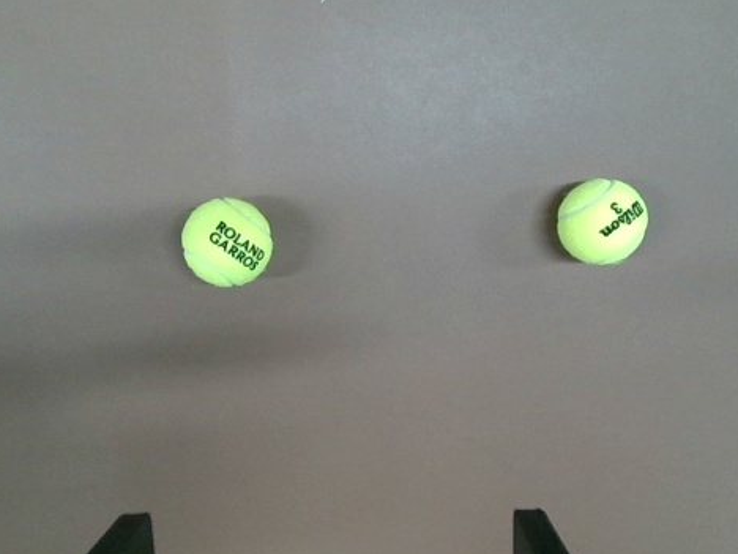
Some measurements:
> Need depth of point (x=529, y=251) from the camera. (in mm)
524 mm.
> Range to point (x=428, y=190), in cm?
50.8 cm.
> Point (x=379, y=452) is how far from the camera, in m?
0.555 m.
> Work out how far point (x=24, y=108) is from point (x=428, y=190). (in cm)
32.2 cm.
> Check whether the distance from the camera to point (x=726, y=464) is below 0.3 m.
No.
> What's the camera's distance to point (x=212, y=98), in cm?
48.2 cm.
